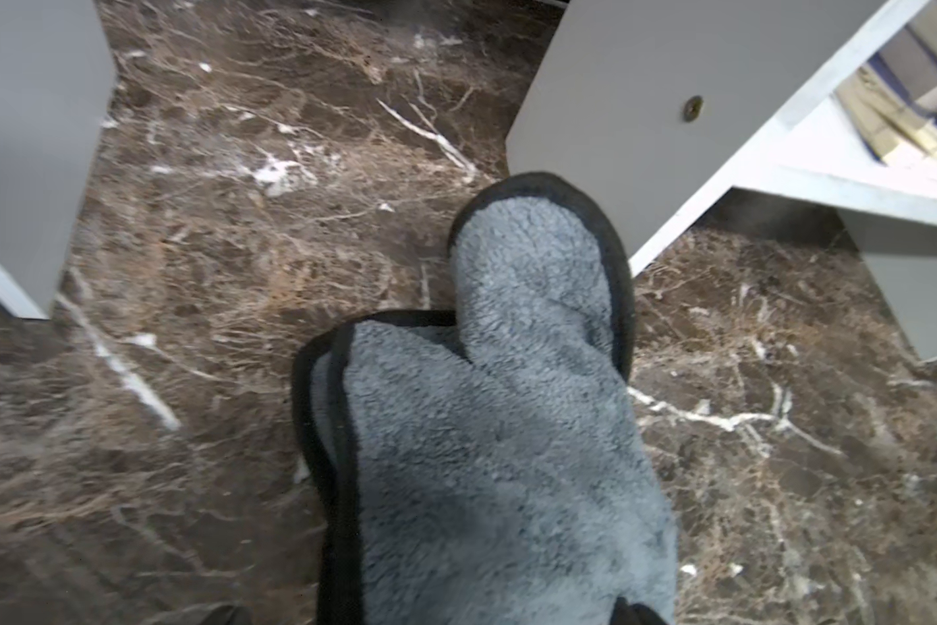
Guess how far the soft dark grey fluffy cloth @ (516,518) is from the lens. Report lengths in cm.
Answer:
13.8 cm.
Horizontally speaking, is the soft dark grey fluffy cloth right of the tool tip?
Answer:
yes
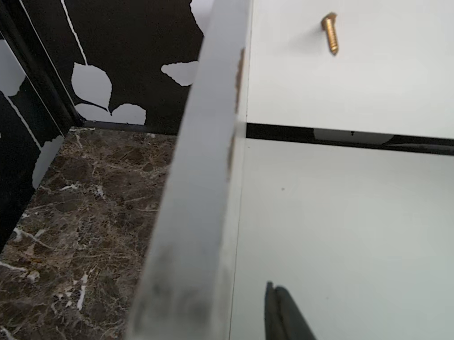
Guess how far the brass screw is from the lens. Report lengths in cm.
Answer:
11.5 cm.
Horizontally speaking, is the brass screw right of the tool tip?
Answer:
yes
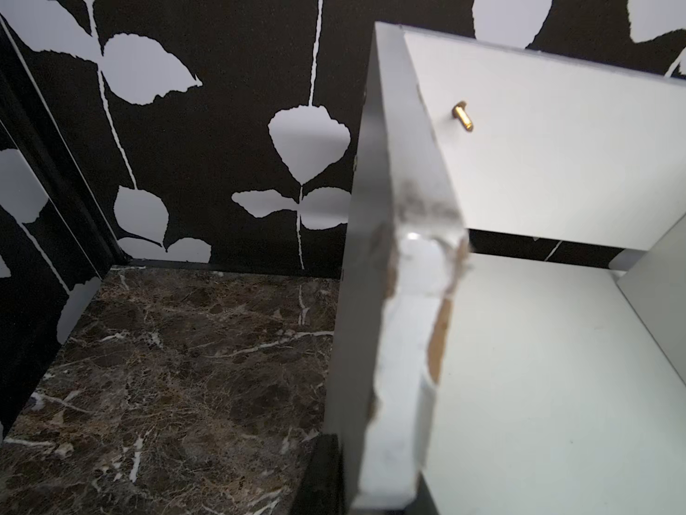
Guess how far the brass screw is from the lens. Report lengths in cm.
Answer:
14.0 cm.
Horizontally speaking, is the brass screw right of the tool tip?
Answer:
yes
